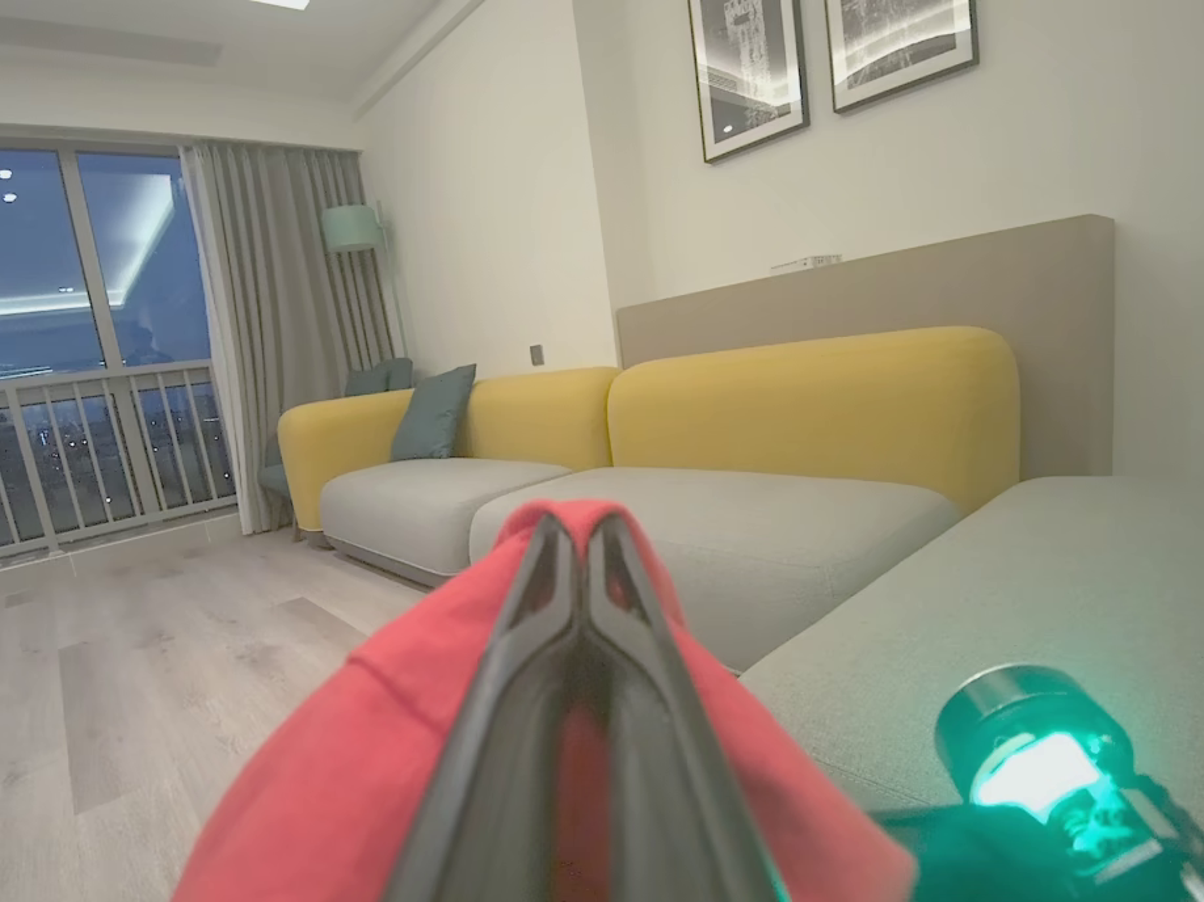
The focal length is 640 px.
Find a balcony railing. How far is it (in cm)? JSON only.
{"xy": [29, 463], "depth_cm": 315.4}
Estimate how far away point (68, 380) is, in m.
3.27
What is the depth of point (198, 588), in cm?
268.1
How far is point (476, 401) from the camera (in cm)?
287.3
